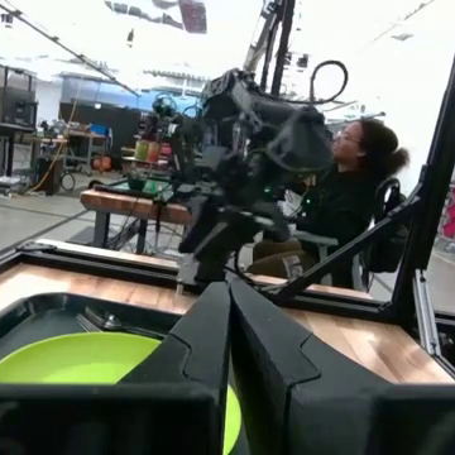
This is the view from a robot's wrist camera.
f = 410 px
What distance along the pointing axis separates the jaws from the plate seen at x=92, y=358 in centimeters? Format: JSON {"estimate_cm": 30.2}
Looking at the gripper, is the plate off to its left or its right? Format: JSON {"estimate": "left"}
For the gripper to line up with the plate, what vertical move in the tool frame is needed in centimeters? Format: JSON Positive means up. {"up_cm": -24.9}
